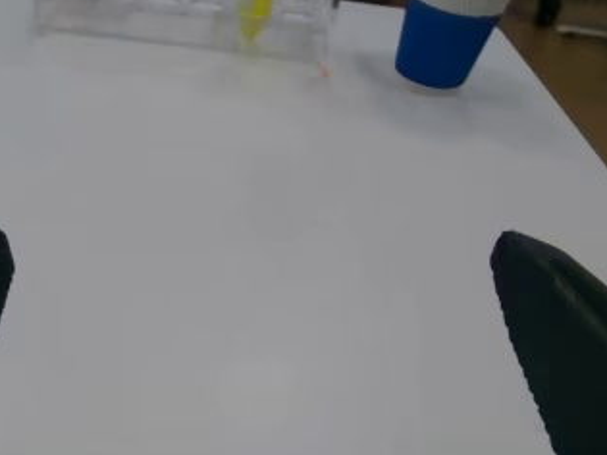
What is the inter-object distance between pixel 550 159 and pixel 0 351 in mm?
395

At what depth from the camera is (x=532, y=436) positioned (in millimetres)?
281

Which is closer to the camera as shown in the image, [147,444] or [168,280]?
[147,444]

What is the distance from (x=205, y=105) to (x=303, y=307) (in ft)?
0.657

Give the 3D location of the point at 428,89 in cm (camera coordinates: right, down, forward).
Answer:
(9.8, -11.0, 53.6)

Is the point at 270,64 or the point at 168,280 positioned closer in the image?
the point at 168,280

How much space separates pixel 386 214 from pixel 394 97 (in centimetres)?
15.9

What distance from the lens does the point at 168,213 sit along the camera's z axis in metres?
0.349

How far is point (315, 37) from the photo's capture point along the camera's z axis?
0.540 m

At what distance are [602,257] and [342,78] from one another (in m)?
0.236

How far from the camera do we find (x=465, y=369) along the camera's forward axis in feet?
0.997

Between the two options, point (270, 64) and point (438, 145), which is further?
point (270, 64)

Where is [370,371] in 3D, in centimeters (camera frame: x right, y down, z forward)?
(3.0, 6.6, 28.9)

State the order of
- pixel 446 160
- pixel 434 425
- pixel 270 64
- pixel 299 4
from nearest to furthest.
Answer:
pixel 434 425 < pixel 446 160 < pixel 270 64 < pixel 299 4

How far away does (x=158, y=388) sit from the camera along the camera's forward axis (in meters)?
0.255

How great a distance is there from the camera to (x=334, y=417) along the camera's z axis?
265mm

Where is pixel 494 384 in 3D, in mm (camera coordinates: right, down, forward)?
(87, 73, 300)

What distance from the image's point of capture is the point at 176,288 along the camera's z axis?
303 millimetres

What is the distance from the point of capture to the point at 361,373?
287 millimetres

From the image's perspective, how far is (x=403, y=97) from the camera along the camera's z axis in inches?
20.41

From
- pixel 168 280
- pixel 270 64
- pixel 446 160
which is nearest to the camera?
pixel 168 280

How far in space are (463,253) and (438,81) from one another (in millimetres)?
201

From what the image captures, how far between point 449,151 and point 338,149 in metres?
0.084
